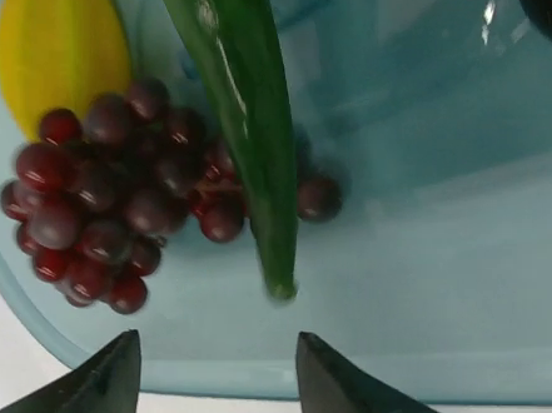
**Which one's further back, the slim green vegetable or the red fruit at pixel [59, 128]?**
red fruit

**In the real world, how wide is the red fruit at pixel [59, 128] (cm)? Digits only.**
1.9

